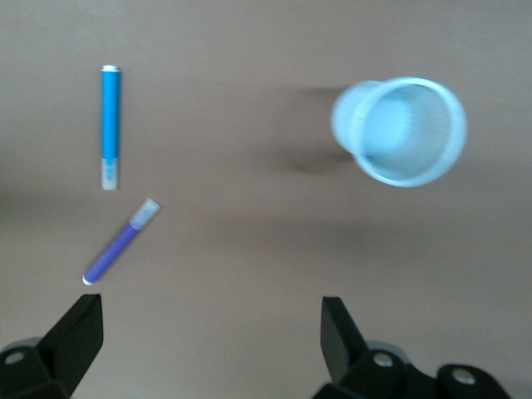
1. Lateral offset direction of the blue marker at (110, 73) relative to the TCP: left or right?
left
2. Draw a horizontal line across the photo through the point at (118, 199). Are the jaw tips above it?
no
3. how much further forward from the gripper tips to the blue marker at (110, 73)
239 millimetres
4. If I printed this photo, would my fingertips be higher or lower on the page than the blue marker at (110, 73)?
lower
